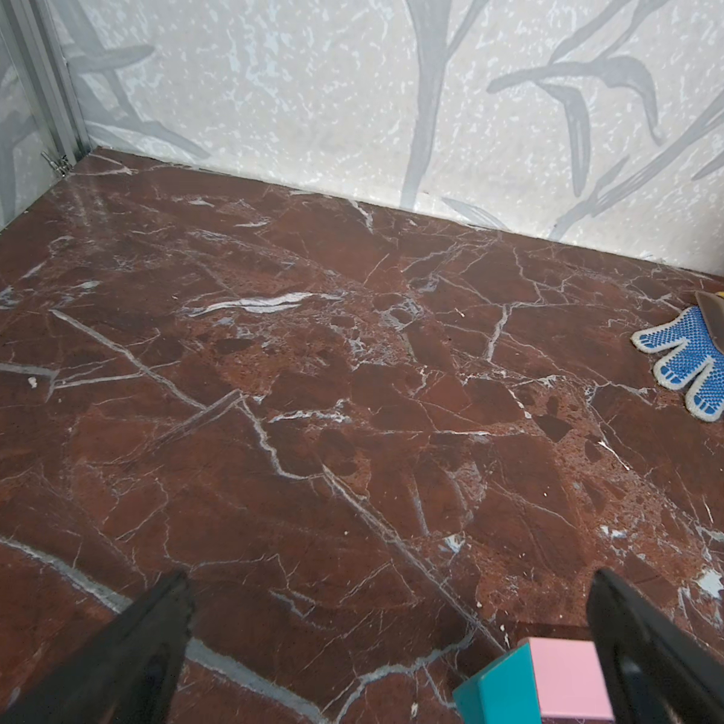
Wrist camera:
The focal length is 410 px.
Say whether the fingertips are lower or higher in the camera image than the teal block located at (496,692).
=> Higher
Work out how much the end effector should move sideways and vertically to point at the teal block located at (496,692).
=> Right 47 mm, down 111 mm
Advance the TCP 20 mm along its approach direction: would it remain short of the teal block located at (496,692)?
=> Yes
